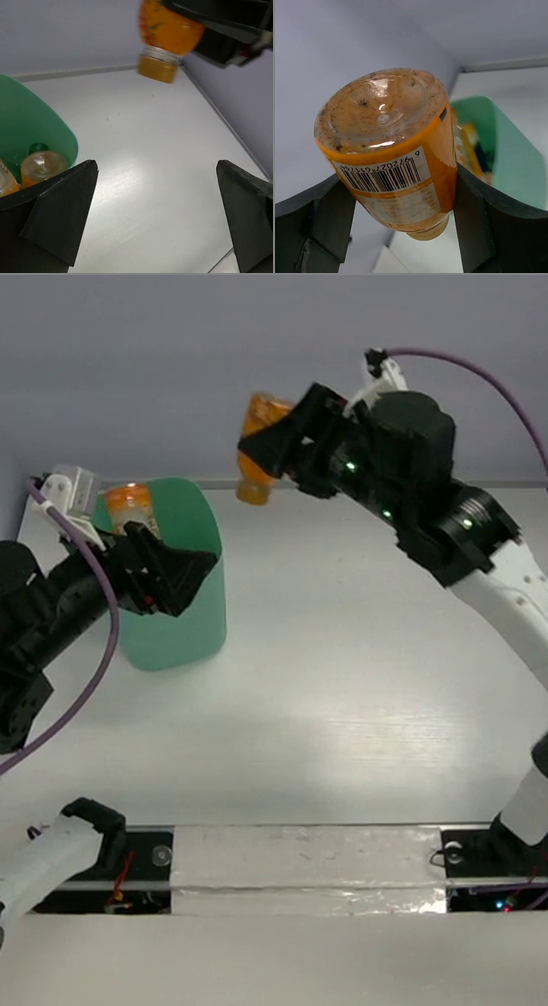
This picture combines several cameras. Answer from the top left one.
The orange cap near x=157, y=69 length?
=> about 3.7 centimeters
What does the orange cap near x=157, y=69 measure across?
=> about 1.8 centimeters
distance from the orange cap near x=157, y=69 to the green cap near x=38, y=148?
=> about 29.3 centimeters
